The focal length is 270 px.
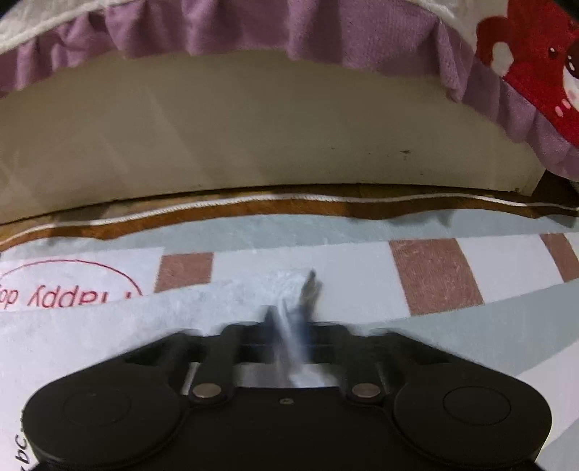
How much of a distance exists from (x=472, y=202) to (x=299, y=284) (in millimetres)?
191

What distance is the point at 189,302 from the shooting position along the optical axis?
139 millimetres

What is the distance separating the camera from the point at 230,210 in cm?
20.6

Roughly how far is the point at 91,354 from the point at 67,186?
22.1 centimetres

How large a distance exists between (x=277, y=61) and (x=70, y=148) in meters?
0.219

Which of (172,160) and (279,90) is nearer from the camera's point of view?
(279,90)

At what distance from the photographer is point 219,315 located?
0.437ft

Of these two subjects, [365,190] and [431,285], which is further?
[365,190]

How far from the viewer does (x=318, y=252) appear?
0.175 meters

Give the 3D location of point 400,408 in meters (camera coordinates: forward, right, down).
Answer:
(0.049, 0.025, 0.034)

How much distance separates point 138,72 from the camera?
0.500 ft

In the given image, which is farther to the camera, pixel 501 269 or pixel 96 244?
pixel 96 244

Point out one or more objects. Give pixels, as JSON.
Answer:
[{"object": "purple-frilled quilt", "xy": [289, 28]}]

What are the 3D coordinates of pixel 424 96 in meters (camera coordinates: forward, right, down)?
(0.167, 0.109, -0.123)

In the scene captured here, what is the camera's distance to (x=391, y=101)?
17.6 cm

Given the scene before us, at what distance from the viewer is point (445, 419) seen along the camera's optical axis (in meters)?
0.042

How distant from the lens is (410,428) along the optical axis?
0.138 feet

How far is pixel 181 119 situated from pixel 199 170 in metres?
0.051
